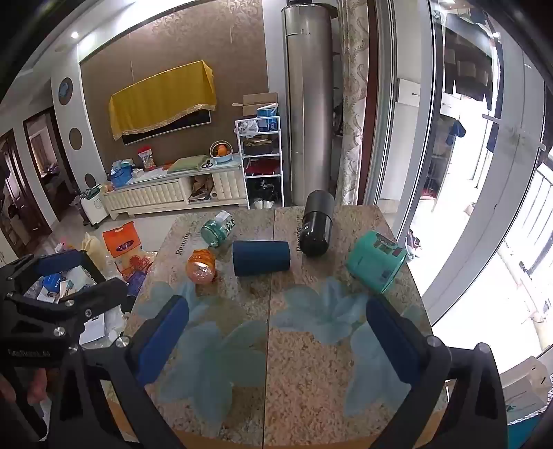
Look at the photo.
The range from the camera to the black cylinder at [314, 242] is 45.0 centimetres.
The teal tin at [375, 259] sits 35.1 centimetres from the camera.
As the crow flies, the black cylinder at [314, 242] to the teal tin at [375, 259] is 14.2 centimetres.
The width across the black cylinder at [314, 242] works out to 6.9 centimetres.
